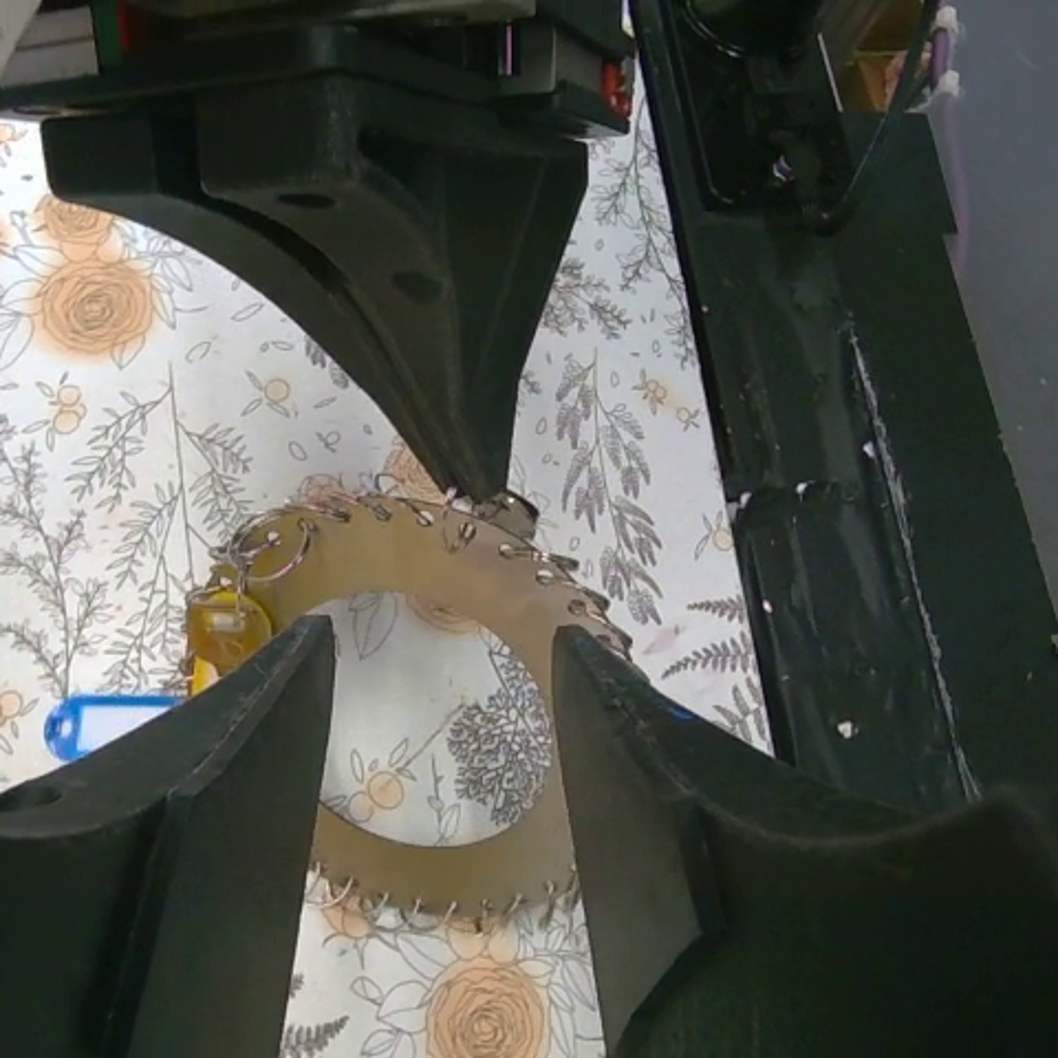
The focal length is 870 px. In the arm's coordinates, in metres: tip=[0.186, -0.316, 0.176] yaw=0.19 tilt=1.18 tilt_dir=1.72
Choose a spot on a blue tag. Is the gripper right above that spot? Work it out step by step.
Blue tag: at (84, 721)
Where the gripper would land: (398, 724)
Error right in the picture ≈ -0.105 m
Error up in the picture ≈ -0.001 m
Picture right, in the arm's axes = (cos(yaw), sin(yaw)) = (cos(0.19), sin(0.19)) = (0.982, 0.189)
Picture up, in the arm's axes = (-sin(yaw), cos(yaw)) = (-0.189, 0.982)
Move = error right * picture right + error up * picture up = -0.105 * (0.982, 0.189) + (-0.001) * (-0.189, 0.982) = (-0.103, -0.021) m
Target = tip + move = (0.186, -0.316) + (-0.103, -0.021) = (0.083, -0.337) m
Length of the move = sqrt((-0.103)^2 + (-0.021)^2) = 0.105 m
Lined up (within 0.02 m)? 0.105 >= 0.02, so no
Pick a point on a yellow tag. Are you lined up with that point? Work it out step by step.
Yellow tag: at (228, 627)
Where the gripper would land: (398, 724)
Error right in the picture ≈ -0.049 m
Error up in the picture ≈ 0.019 m
Picture right, in the arm's axes = (cos(yaw), sin(yaw)) = (cos(0.19), sin(0.19)) = (0.982, 0.189)
Picture up, in the arm's axes = (-sin(yaw), cos(yaw)) = (-0.189, 0.982)
Move = error right * picture right + error up * picture up = -0.049 * (0.982, 0.189) + 0.019 * (-0.189, 0.982) = (-0.052, 0.009) m
Target = tip + move = (0.186, -0.316) + (-0.052, 0.009) = (0.134, -0.307) m
Length of the move = sqrt((-0.052)^2 + 0.009^2) = 0.053 m
Lined up (within 0.02 m)? 0.053 >= 0.02, so no
